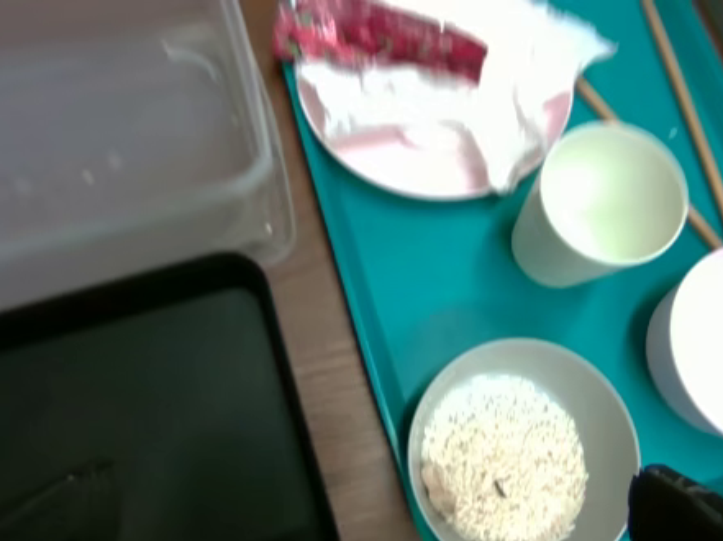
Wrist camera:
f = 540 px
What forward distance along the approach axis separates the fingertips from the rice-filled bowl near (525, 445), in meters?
0.167 meters in the pointing direction.
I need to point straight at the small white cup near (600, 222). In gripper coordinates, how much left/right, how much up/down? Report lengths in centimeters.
The gripper should go 13.8 centimeters right and 3.2 centimeters down.
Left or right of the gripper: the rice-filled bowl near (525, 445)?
For the rice-filled bowl near (525, 445), it's right.
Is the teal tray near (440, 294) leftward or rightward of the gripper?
For the teal tray near (440, 294), it's right.
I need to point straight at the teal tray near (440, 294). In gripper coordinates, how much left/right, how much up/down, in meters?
The sideways and vertical offset from the gripper's axis to the teal tray near (440, 294) is 0.039 meters right and 0.075 meters down.
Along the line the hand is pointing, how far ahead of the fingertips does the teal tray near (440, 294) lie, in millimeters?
233 millimeters or so.
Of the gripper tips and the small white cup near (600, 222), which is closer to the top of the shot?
The small white cup near (600, 222) is closer to the top edge than the gripper tips.
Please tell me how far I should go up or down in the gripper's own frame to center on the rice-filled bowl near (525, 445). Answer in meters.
You'd move 0.140 meters down.
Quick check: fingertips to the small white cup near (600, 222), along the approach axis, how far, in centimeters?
Roughly 24.7 centimeters.
